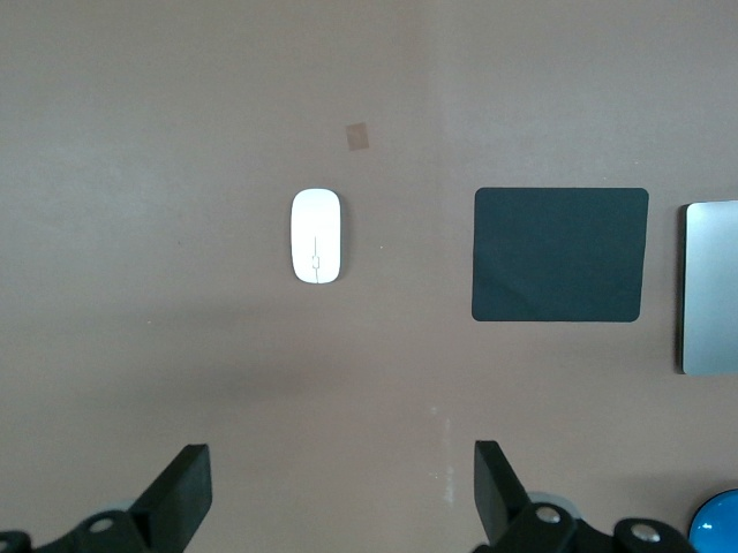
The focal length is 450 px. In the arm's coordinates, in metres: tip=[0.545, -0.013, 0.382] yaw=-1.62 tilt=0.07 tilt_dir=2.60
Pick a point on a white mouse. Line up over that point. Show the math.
White mouse: pixel (316, 206)
Where the gripper would land: (374, 286)
Gap right in the picture: about -0.066 m
Gap up in the picture: about 0.097 m
Picture right, in the arm's axes = (cos(yaw), sin(yaw)) = (cos(-1.62), sin(-1.62)) = (-0.049, -0.999)
Picture up, in the arm's axes = (-sin(yaw), cos(yaw)) = (0.999, -0.049)
Move = gap right * picture right + gap up * picture up = -0.066 * (-0.049, -0.999) + 0.097 * (0.999, -0.049) = (0.100, 0.061) m
Target = tip + move = (0.545, -0.013) + (0.100, 0.061) = (0.645, 0.048) m
Length of the move = sqrt(0.100^2 + 0.061^2) = 0.117 m
Lined up before the move (within 0.02 m)? 0.117 >= 0.02, so no
